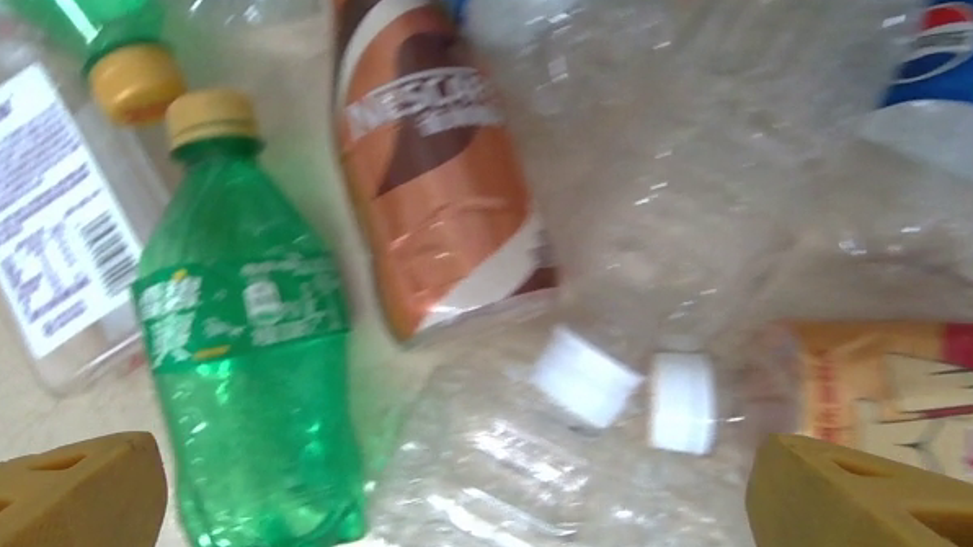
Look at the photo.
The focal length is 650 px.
Q: Which way should I push the brown-label bottle at pixel [441, 188] to get it farther from the white-label bottle at pixel [33, 213]: right or left, from the camera's view?
A: right
Q: Does nudging the brown-label bottle at pixel [441, 188] toward the left edge of the picture mean closing in on the white-label bottle at pixel [33, 213] sideways?
A: yes
Q: Is the green bottle at pixel [250, 382]'s pixel x-coordinate less than half the image width?
A: yes
Q: Measuring distance in pixels from the image's bottom edge, which of the white-label bottle at pixel [33, 213] or the green bottle at pixel [250, 382] is farther?
A: the white-label bottle
Q: Cropping away the lower part of the picture bit by bit, which of the brown-label bottle at pixel [441, 188] or the green bottle at pixel [250, 382] is the last to remain?
A: the brown-label bottle
